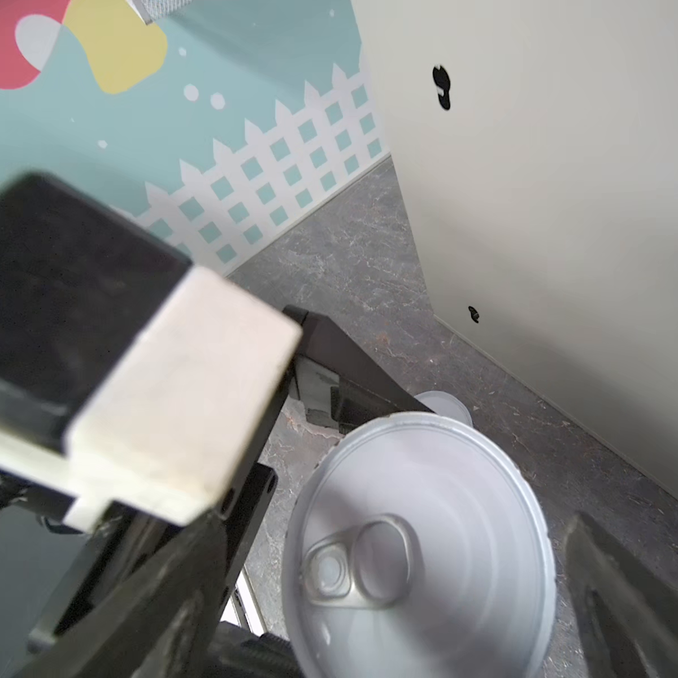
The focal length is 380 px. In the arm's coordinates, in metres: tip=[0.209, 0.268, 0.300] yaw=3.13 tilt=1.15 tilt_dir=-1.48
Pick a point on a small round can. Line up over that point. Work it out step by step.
Small round can: at (418, 558)
Where the gripper would land: (389, 540)
Error right in the image ≈ 0.008 m
Error up in the image ≈ -0.005 m
Image right, in the arm's axes = (cos(yaw), sin(yaw)) = (cos(3.13), sin(3.13)) = (-1.000, 0.012)
Image up, in the arm's axes = (-sin(yaw), cos(yaw)) = (-0.012, -1.000)
Move = error right × image right + error up × image up = 0.008 × (-1.000, 0.012) + (-0.005) × (-0.012, -1.000) = (-0.008, 0.005) m
New position = tip + move = (0.209, 0.268) + (-0.008, 0.005) = (0.201, 0.273) m
Length of the move = √((-0.008)² + 0.005²) = 0.009 m
Lined up already (within 0.02 m)? 0.009 < 0.02, so yes
